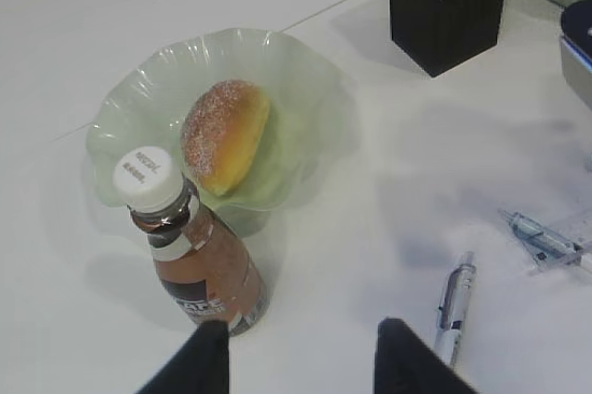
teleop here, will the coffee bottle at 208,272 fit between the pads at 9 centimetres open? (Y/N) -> Y
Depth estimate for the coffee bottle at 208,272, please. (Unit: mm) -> approx. 314 millimetres
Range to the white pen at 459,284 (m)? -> approx. 0.364 metres
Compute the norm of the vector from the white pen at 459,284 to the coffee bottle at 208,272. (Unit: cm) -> approx. 17.2 centimetres
